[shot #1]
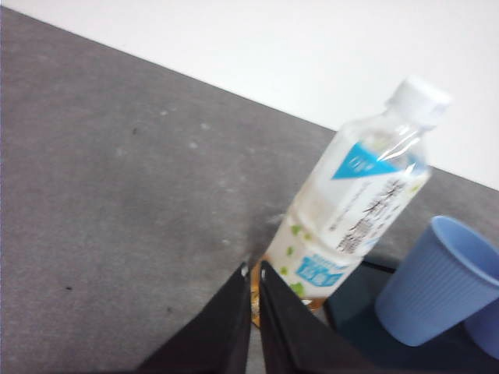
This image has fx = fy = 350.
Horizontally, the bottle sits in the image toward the right.
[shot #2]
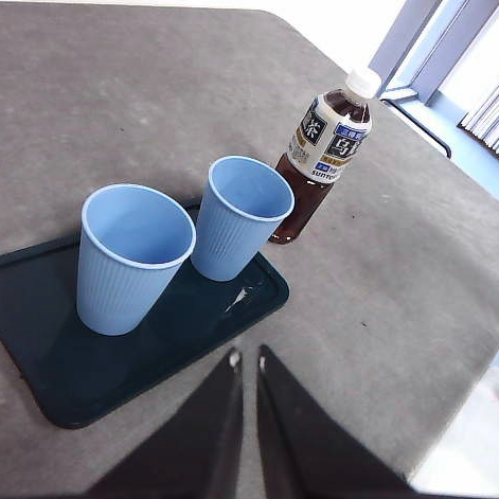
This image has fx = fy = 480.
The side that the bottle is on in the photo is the right.
